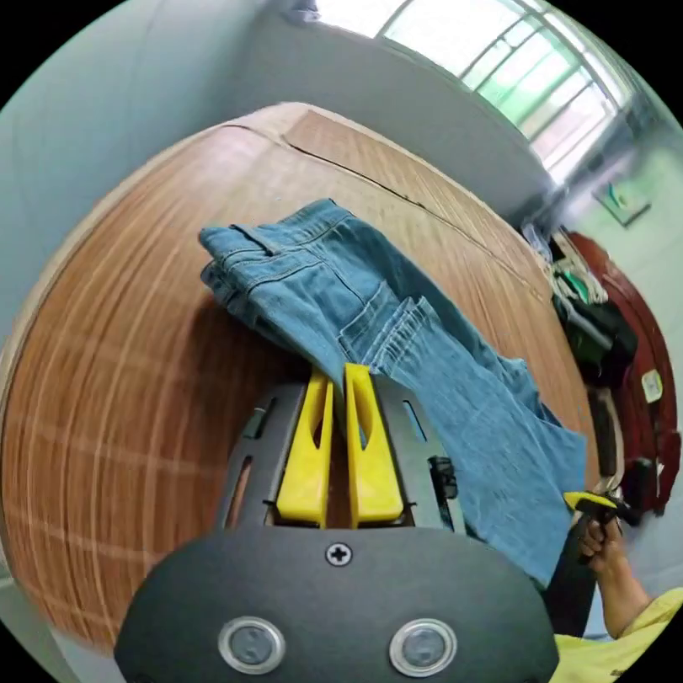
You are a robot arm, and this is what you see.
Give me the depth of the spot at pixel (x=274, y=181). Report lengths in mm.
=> 313 mm
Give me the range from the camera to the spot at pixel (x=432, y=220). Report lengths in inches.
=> 19.6 in
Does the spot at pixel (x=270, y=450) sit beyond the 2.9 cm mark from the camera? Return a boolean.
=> True
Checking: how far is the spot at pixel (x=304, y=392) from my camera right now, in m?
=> 0.099 m
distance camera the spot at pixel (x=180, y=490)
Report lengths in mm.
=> 108 mm
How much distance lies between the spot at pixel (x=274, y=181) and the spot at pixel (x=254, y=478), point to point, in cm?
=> 38.8 cm
